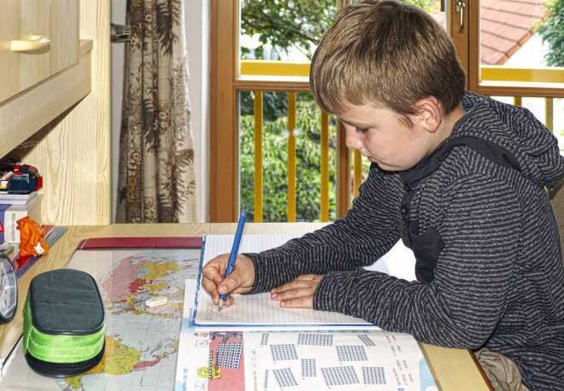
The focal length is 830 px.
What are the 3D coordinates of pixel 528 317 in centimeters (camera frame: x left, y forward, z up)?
(-33, 112, -16)

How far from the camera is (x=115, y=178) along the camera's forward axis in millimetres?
2809

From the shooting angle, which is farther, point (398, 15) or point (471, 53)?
point (471, 53)

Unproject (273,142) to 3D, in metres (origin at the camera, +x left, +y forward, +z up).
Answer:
(0.03, 3.33, 0.21)

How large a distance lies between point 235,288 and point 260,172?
2165 millimetres

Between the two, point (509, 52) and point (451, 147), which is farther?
point (509, 52)

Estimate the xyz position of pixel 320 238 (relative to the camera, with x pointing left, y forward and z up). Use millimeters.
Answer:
(-61, 1299, -68)

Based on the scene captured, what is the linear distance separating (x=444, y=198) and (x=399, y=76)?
0.17 m

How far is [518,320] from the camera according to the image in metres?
1.12

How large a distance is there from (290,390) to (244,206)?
8.04 ft

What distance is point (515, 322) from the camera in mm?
1120

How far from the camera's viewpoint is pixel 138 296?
1.14 m

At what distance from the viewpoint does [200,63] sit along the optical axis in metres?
2.81

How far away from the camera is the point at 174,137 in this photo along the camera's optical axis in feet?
8.57

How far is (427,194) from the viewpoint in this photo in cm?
107

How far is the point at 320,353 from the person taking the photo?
0.94m

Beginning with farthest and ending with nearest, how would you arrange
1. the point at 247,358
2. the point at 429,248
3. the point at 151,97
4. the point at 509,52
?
the point at 509,52 > the point at 151,97 > the point at 429,248 > the point at 247,358

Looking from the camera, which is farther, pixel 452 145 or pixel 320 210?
pixel 320 210

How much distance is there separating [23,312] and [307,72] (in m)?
2.20

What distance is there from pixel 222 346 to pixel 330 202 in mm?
2459

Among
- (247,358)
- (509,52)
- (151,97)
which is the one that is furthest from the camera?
(509,52)

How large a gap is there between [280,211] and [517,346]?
2.27 meters

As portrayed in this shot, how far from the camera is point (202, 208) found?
2.87m
